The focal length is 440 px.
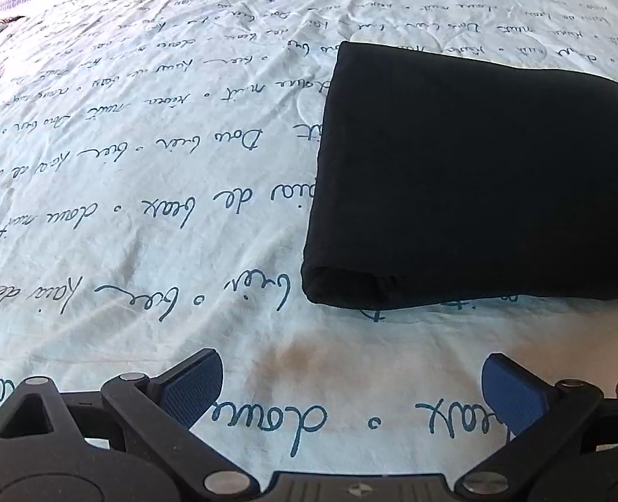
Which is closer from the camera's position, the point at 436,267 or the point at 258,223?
the point at 436,267

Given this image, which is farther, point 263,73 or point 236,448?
point 263,73

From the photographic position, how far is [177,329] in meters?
0.191

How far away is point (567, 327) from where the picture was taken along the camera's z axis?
0.165 meters

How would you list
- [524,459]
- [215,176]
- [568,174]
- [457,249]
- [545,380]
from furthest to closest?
1. [215,176]
2. [568,174]
3. [457,249]
4. [545,380]
5. [524,459]

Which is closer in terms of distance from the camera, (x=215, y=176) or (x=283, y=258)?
(x=283, y=258)

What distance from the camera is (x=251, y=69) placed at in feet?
1.177

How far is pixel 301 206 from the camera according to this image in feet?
0.780

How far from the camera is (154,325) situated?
0.194 metres

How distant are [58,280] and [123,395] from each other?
0.541 ft

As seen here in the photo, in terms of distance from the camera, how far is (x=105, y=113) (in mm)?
346

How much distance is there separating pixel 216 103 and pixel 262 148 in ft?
0.266

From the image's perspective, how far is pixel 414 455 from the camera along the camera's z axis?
14.0 centimetres

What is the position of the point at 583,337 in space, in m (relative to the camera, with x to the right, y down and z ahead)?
(0.116, 0.038, 0.160)

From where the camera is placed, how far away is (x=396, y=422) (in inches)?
5.91

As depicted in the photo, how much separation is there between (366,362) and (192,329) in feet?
0.254

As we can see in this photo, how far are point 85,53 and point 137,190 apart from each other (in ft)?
1.157

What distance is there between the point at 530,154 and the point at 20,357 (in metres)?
0.290

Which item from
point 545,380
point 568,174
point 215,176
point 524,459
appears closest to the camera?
point 524,459

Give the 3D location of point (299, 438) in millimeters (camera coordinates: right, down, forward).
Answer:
(-5, 68, 151)

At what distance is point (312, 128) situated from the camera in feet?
0.954

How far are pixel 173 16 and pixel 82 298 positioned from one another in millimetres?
439

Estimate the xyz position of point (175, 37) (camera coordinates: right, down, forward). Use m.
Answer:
(-0.159, -0.243, 0.449)
